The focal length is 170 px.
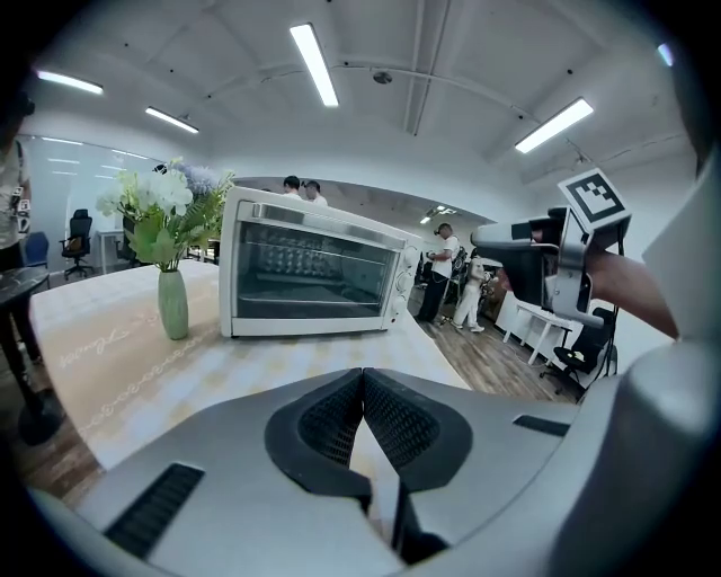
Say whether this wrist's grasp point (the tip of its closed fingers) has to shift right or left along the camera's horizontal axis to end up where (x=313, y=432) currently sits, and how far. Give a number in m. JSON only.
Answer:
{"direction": "left", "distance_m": 0.029}

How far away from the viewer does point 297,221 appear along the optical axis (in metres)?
0.272

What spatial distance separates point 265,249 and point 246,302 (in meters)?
0.102

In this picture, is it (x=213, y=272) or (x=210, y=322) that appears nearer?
(x=210, y=322)

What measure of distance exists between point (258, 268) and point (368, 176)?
389.5 cm

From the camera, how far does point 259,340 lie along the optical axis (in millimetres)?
316

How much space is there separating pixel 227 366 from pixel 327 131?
15.043ft

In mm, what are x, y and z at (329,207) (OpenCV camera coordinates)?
(-56, -143, 286)

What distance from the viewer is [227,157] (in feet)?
10.341

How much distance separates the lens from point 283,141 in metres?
3.070

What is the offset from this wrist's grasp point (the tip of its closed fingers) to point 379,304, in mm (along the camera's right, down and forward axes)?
(39, -9, 331)

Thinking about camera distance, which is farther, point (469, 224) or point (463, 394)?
point (469, 224)

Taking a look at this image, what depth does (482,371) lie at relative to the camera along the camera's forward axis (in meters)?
1.860

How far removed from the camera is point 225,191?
204 mm

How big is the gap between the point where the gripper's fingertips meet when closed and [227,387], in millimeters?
237

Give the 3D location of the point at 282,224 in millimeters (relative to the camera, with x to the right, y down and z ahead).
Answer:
(-133, -106, 262)

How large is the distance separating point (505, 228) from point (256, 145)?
5313 mm

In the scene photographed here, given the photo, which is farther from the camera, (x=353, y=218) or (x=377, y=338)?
(x=377, y=338)

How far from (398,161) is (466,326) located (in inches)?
157.51

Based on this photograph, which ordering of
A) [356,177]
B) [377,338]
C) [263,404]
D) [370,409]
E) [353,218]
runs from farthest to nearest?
[356,177] → [377,338] → [353,218] → [370,409] → [263,404]

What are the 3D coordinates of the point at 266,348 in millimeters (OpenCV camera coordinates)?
(-186, 120, 300)

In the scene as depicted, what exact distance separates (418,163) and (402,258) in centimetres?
396.8

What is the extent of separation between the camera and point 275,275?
290 mm

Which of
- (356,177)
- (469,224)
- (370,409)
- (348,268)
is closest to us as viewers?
(370,409)

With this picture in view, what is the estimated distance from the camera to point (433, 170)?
3153 millimetres

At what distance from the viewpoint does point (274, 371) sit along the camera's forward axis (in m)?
0.251

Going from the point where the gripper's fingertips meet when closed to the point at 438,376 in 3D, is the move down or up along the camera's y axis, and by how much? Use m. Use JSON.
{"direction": "down", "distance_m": 0.139}
